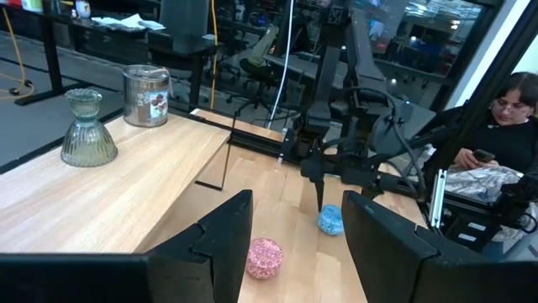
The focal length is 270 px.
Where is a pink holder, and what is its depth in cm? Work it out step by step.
Pixel: (264, 257)
Edge pixels: (260, 279), (269, 239)
Size in pixels = √((269 − 260)² + (279 − 239)²) = 41 px
True size ≈ 6.5 cm
Distance from the camera = focal length × true size ÷ size in pixels = 270 × 6.5 ÷ 41 = 42.8 cm
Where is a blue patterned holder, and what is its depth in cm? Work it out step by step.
Pixel: (329, 219)
Edge pixels: (330, 204), (330, 235)
Size in pixels = 235 − 204 = 31 px
True size ≈ 6.3 cm
Distance from the camera = focal length × true size ÷ size in pixels = 270 × 6.3 ÷ 31 = 54.9 cm
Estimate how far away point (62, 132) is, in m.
2.070
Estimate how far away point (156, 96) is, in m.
0.469
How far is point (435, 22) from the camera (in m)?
3.243
